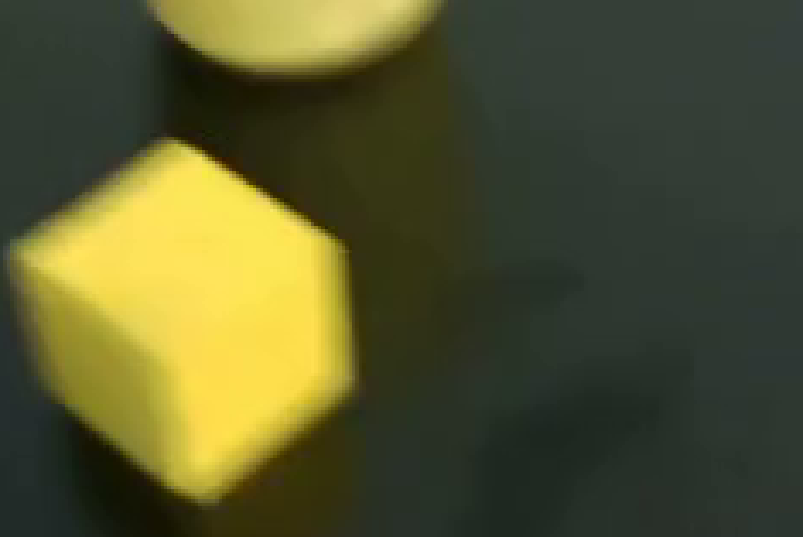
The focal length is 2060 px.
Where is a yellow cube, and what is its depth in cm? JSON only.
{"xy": [182, 302], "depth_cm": 30.0}
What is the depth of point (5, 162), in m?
0.362
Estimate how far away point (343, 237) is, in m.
0.341
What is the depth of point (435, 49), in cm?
36.7
